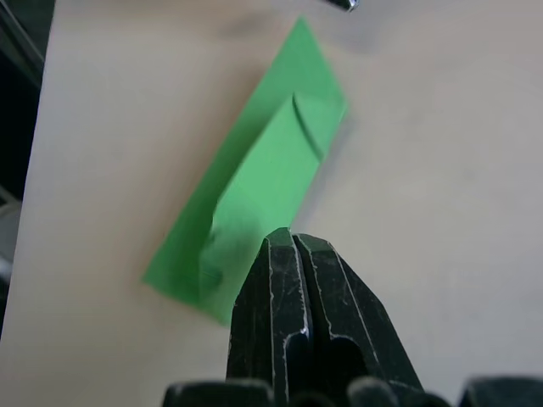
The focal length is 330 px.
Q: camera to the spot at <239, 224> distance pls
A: 4.4 in
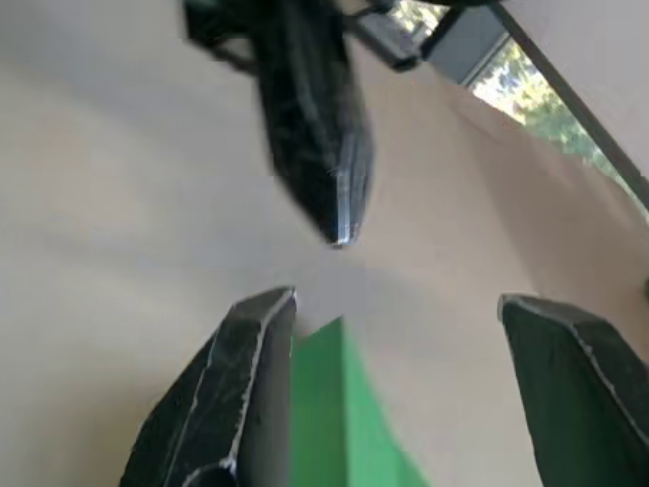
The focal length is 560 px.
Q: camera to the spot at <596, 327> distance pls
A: 3.0 in
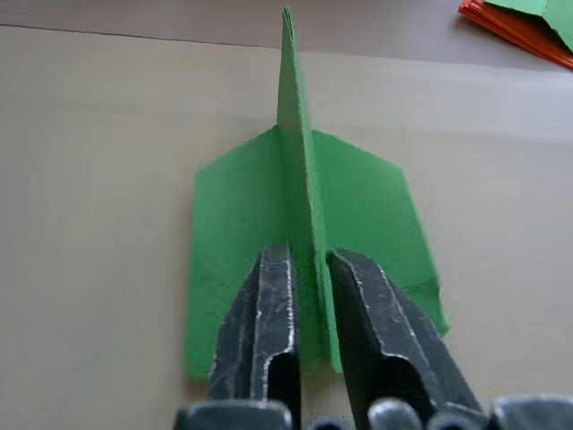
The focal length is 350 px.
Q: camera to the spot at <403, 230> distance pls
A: 5.4 in
